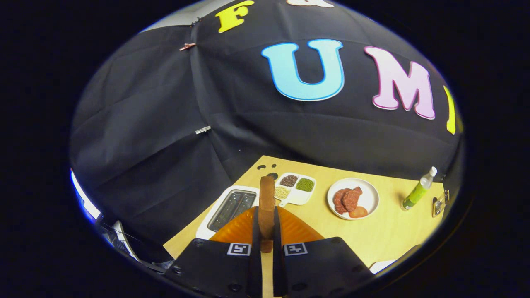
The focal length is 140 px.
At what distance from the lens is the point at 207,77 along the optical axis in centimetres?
63.7

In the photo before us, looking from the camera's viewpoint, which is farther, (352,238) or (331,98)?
(331,98)

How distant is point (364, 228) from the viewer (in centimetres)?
28.7

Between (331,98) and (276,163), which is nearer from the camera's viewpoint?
(331,98)

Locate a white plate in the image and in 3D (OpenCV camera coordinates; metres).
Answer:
[370,194], at (0.388, 0.176, 0.390)

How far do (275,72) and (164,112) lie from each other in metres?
0.604

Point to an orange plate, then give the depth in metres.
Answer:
(298, 229), 0.094 metres

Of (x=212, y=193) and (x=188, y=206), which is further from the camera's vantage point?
(x=212, y=193)

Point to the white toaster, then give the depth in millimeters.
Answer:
[207,225], 244 millimeters

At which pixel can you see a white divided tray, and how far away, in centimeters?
(308,194), 46.6 centimeters

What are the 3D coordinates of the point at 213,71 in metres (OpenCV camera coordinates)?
(-0.330, -0.564, 0.608)

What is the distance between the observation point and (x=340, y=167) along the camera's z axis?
60.9cm

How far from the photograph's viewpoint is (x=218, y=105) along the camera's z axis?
742 millimetres

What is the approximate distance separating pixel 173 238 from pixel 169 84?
0.867 metres

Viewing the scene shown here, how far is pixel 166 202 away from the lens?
0.577 metres

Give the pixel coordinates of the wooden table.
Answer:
[393, 235]

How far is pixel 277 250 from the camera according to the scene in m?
0.067

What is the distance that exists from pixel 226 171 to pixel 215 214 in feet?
2.255

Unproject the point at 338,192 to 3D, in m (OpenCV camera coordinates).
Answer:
(0.255, 0.159, 0.434)

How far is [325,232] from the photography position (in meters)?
0.325

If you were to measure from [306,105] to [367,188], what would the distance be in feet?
1.512

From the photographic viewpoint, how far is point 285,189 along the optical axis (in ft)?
1.652

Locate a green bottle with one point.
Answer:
(418, 191)
